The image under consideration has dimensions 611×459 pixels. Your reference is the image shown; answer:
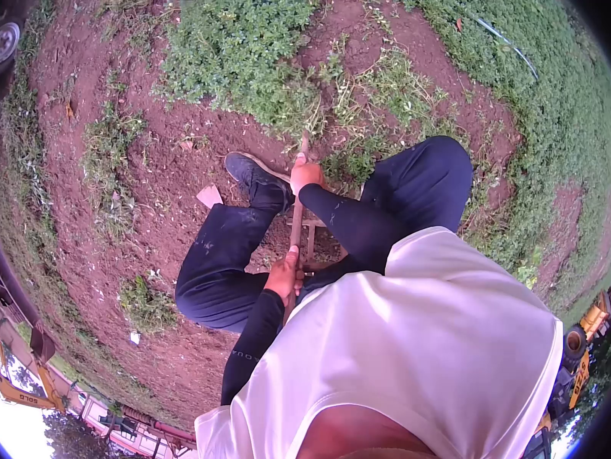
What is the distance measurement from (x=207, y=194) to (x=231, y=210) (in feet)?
0.680

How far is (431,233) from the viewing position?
263mm

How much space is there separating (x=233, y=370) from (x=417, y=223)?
0.428 meters

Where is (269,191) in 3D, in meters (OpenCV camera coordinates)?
(-0.101, -0.109, 0.657)

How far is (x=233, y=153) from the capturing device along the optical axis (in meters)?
0.674

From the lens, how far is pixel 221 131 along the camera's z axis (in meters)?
0.671

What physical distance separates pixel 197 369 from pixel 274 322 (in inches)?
72.77

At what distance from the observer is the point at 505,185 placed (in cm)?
78.1

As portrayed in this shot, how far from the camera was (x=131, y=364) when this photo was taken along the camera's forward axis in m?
2.023

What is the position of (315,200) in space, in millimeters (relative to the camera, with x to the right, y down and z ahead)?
(20, -58, 471)

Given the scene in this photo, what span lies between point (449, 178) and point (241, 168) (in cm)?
55.4

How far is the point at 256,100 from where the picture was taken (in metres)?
0.557

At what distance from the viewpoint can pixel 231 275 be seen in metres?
0.514

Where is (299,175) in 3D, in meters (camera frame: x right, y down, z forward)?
(-0.013, -0.119, 0.513)

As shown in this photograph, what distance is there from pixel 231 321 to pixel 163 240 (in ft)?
2.027

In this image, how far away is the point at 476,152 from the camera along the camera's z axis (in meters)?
0.698

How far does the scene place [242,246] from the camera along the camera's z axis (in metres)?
0.562

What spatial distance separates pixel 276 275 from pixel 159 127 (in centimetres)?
66.8
